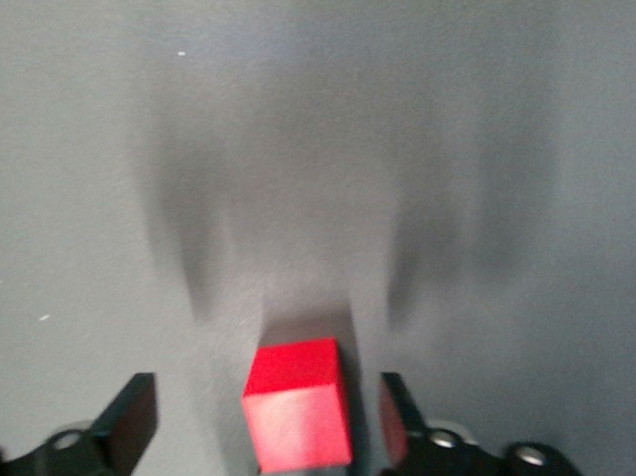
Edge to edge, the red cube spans 3.8 centimetres.
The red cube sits 15.6 centimetres from the camera.
